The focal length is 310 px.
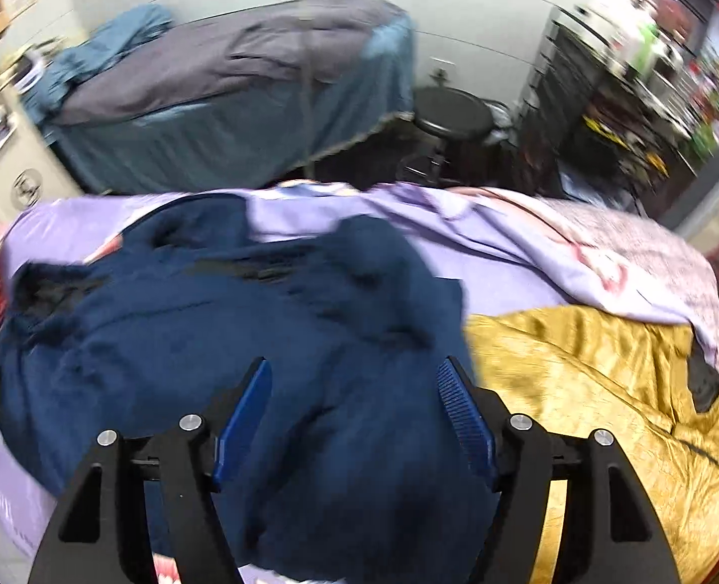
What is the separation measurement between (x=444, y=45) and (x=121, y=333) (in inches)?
57.74

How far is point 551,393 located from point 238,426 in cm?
21.5

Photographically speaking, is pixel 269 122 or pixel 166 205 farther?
pixel 269 122

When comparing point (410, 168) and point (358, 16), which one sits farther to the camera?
point (410, 168)

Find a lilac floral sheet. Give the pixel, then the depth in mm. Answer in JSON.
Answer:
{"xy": [481, 251], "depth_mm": 330}

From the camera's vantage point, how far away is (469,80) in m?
1.116

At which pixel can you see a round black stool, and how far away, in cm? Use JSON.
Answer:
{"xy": [451, 118], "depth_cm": 87.6}

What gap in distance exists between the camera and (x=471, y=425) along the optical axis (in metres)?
0.079

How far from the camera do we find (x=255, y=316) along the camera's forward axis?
0.216 meters

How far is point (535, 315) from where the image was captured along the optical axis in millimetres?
270

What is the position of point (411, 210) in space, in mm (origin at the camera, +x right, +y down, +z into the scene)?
(58, -90, 333)

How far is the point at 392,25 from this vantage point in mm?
645

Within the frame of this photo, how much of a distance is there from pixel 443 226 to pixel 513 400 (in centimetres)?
19.8

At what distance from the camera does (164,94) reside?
67.1 cm

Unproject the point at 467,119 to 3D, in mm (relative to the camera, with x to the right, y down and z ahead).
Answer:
(366, -575, 884)

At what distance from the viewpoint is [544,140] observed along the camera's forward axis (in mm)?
803

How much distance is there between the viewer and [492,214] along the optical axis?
1.046ft

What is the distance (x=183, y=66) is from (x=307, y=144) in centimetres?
47.9

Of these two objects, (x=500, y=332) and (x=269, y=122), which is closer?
(x=500, y=332)
